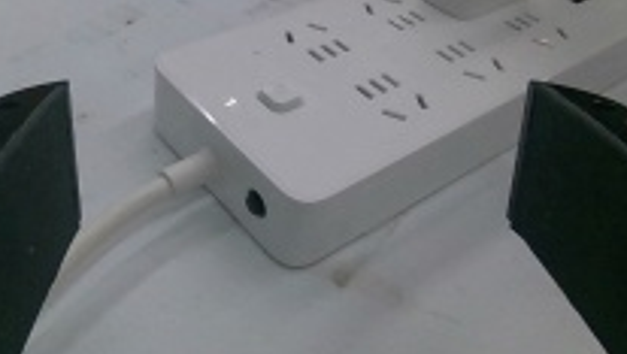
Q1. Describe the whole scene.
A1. A white multi-outlet power strip lies diagonally on a pale surface, with a white cord coming out of its near end. Two dark gripper fingers frame the view on the left and right. Something grey sits on the strip near the top edge of the photo.

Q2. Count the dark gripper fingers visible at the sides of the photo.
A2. There are two dark gripper fingers.

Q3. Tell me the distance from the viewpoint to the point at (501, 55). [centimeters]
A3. 25.6 centimetres

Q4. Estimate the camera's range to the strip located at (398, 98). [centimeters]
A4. 22.7 centimetres

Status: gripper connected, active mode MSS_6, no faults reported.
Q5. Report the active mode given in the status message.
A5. MSS_6

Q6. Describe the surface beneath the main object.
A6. It is a whitish, slightly marked flat surface.

